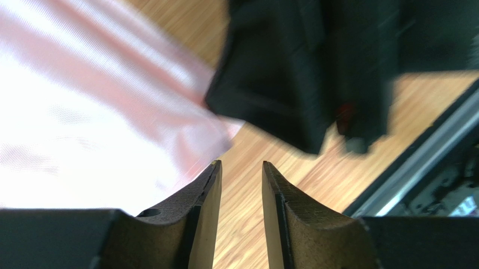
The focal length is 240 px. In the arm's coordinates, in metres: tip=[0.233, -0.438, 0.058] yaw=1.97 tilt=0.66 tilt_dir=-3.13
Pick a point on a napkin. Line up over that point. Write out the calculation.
Napkin: at (84, 112)
Spot straight below the gripper: (225, 146)
Gap right in the image ≈ -0.095 m
Gap up in the image ≈ 0.030 m
Image right, in the arm's axes = (cos(yaw), sin(yaw)) = (cos(1.97), sin(1.97)) = (-0.389, 0.921)
Image up, in the arm's axes = (-sin(yaw), cos(yaw)) = (-0.921, -0.389)
Move = gap right · image right + gap up · image up = -0.095 · (-0.389, 0.921) + 0.030 · (-0.921, -0.389) = (0.009, -0.099) m
New position = tip + move = (0.233, -0.438) + (0.009, -0.099) = (0.242, -0.537) m
Distance to move = √(0.009² + (-0.099)²) = 0.099 m
Lined up already (within 0.02 m)? 0.099 ≥ 0.02, so no
